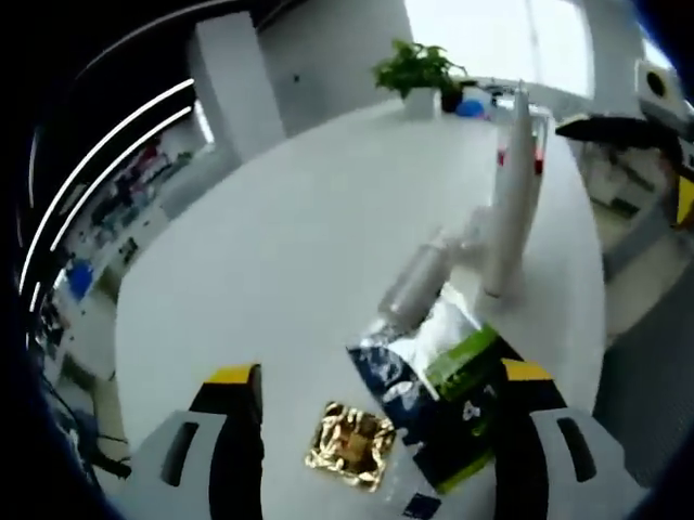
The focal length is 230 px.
Q: What's the depth to the green-black sachet @ <461, 395>?
[A] 6 in
[B] 4 in
[C] 8 in
[D] 13 in
A: [A]
Q: Could you estimate how far the gold sachet @ <349, 444> is from the camera?
[A] 5 in
[B] 3 in
A: [A]
Q: how far away is point <357, 302> from the camera in this shot
[A] 1 in
[B] 9 in
[C] 3 in
[D] 5 in
A: [B]
Q: At what distance from the camera does point <227, 351> appear?
[A] 5 in
[B] 2 in
[C] 9 in
[D] 16 in
A: [C]
Q: Which lies at the greater depth: point <375, 106> or point <455, 252>?
[A] point <455, 252>
[B] point <375, 106>
A: [B]
